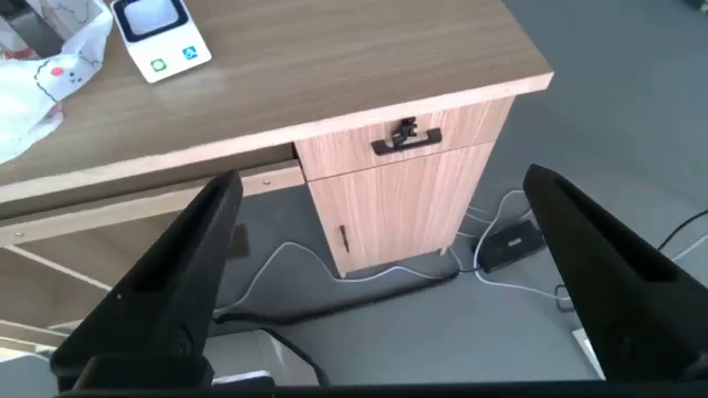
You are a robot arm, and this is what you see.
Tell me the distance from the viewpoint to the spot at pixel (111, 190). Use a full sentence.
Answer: Seen from the camera, the spot at pixel (111, 190) lies at a depth of 0.455 m.
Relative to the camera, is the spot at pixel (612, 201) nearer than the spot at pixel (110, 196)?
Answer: No.
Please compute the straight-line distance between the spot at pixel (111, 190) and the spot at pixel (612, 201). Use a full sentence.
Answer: The estimated distance from the spot at pixel (612, 201) to the spot at pixel (111, 190) is 1.437 m.
